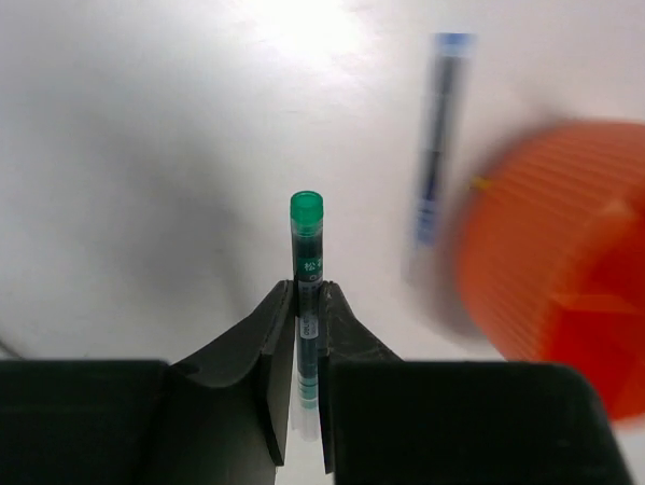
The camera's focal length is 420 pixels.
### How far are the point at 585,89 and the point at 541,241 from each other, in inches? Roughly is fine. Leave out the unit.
5

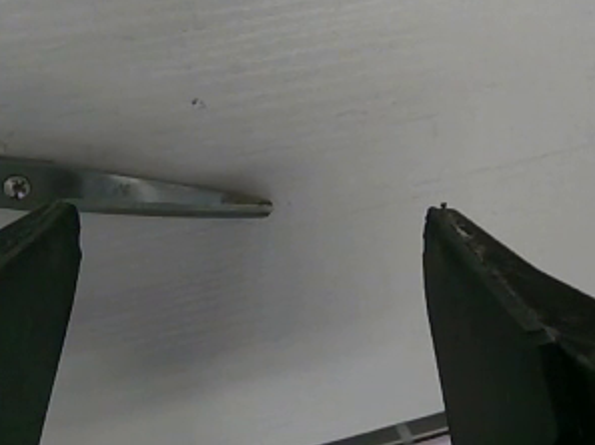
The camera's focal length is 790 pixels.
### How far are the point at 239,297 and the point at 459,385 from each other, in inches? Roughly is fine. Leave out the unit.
5

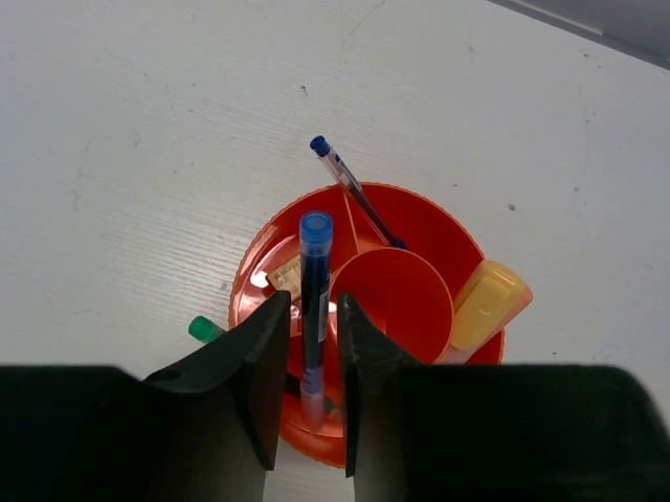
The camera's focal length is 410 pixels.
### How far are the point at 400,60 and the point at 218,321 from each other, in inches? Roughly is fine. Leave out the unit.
11

